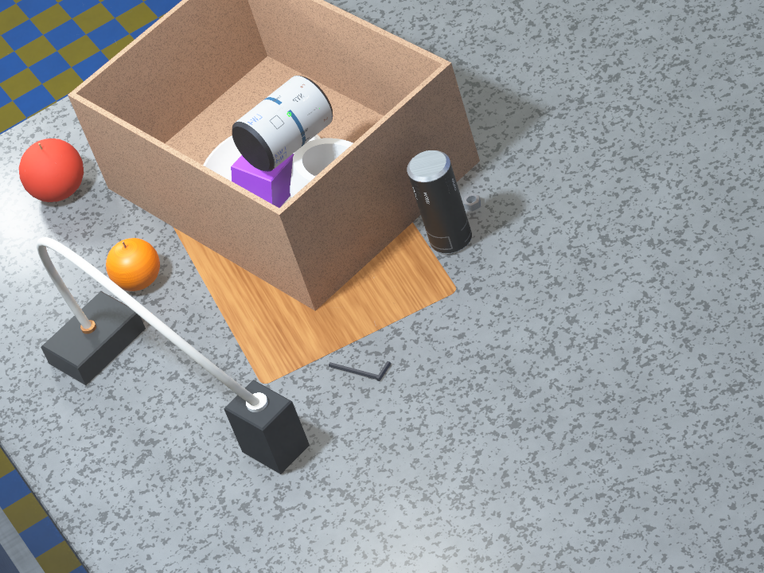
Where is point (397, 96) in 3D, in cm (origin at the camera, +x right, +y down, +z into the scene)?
(2.0, -24.2, 340.9)

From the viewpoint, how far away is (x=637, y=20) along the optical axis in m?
3.491

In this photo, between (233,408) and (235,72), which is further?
(235,72)

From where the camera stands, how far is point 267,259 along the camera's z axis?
3.269m

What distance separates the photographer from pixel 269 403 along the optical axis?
3067mm

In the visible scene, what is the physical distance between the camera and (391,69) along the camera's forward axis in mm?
3370

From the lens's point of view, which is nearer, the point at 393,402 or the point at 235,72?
the point at 393,402

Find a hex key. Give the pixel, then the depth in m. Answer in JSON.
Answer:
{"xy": [360, 372], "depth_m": 3.174}

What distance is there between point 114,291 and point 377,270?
42.7cm

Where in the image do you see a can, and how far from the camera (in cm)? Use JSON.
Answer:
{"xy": [439, 201], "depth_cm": 321.2}

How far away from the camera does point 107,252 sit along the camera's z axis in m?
3.426

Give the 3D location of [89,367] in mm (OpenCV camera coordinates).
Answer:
(-356, 98, 3263)

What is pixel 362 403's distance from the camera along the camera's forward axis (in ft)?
10.326

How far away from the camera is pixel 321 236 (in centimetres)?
321.9

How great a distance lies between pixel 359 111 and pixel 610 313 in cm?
52.2

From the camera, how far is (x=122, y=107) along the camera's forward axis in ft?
11.336

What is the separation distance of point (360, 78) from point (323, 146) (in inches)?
6.33

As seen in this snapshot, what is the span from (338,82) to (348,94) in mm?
21

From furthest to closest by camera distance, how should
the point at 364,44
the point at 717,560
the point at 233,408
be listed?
the point at 364,44 > the point at 233,408 > the point at 717,560
